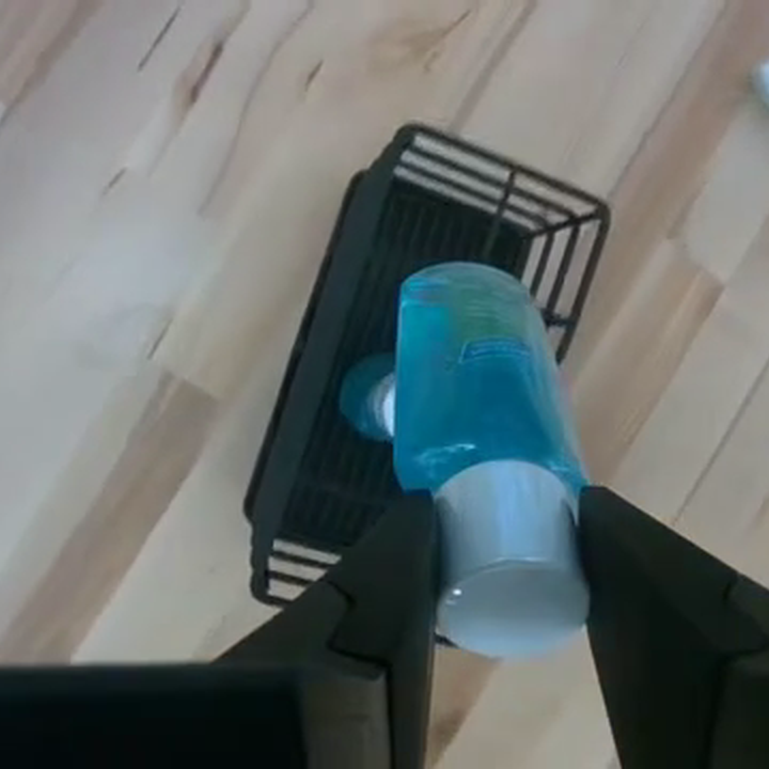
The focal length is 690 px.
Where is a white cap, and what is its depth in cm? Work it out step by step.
Position in the image: (513, 599)
Edges: (511, 462), (514, 656)
Apparent size = sqrt((514 - 511)^2 + (656 - 462)^2) = 194 px
True size ≈ 2.8 cm
Depth = focal length * true size / apparent size = 690 * 2.8 / 194 = 10.0 cm
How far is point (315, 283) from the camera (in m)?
0.298
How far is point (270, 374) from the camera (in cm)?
29.9
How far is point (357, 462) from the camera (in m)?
0.309
